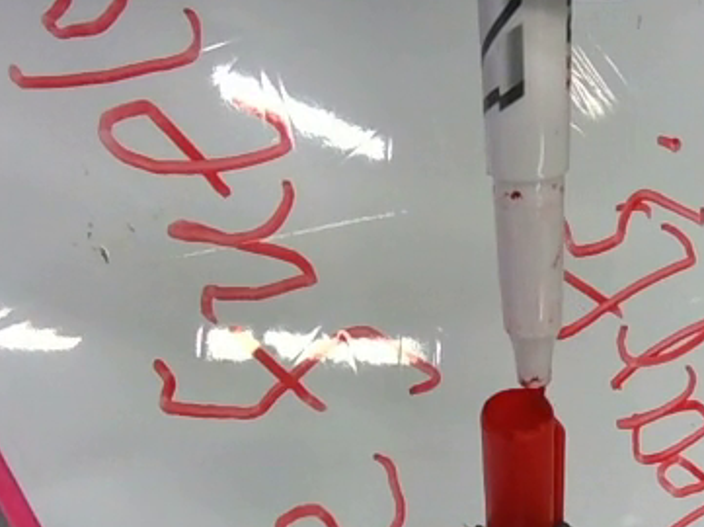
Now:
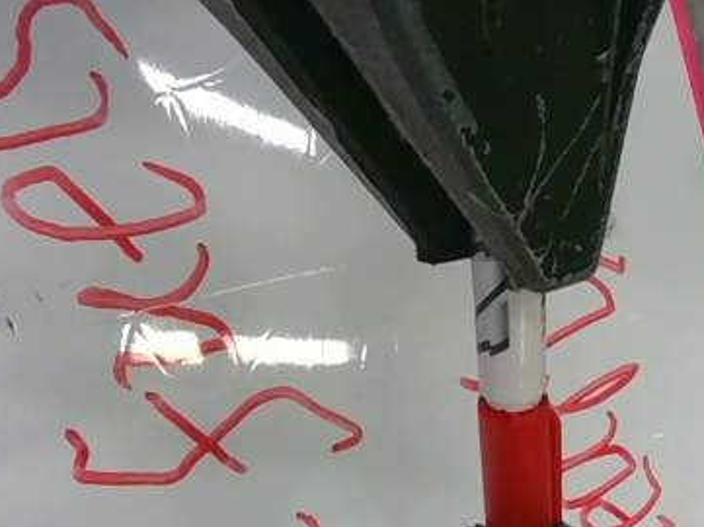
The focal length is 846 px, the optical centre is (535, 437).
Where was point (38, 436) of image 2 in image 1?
[128, 365]
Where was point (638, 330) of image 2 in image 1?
out of view
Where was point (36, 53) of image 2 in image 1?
out of view
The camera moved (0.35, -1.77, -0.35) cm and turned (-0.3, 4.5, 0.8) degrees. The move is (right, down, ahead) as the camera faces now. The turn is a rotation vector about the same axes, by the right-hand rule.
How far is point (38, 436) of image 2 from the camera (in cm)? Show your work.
In image 1: (128, 365)
Lens distortion: small
Corrected for the turn = (128, 365) rotated by (0.3, -4.5, -0.8) degrees = (42, 364)
Shift in y = 364 − 436 = -72 px
Pixels from centre = 364 − 437 = -73 px
Depth = (focal length × move down − pixels from centre × move ahead) ÷ shift = (846 × (-1.77) − (-73) × (-0.35)) ÷ (-72) = (-1497.42 − 25.55) ÷ (-72) = -1522.97 ÷ (-72) = 21.2 cm
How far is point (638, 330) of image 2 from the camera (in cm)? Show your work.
In image 1: out of view, so can't triangulate
Depth by eye ≈ 29.9 cm
